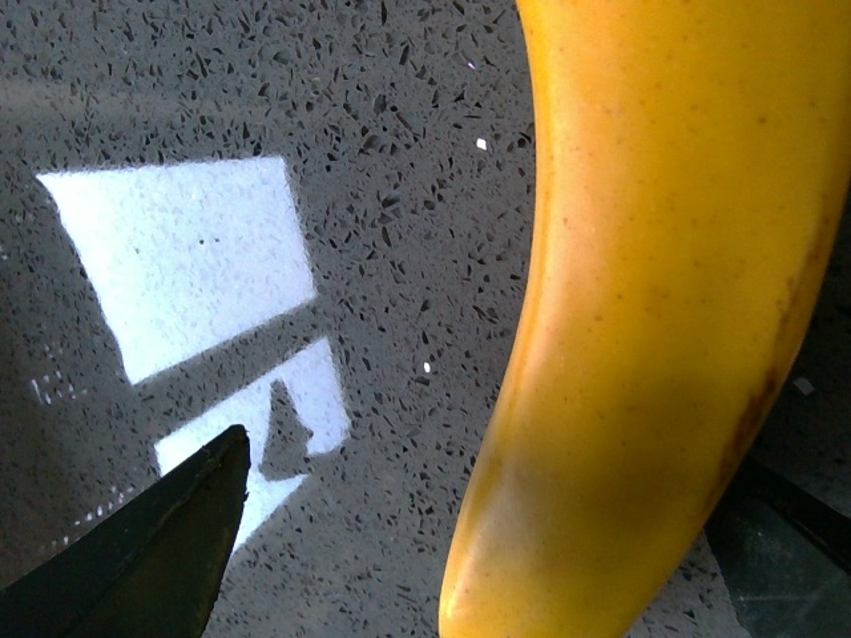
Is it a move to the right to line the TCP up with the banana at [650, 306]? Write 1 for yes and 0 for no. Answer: 1
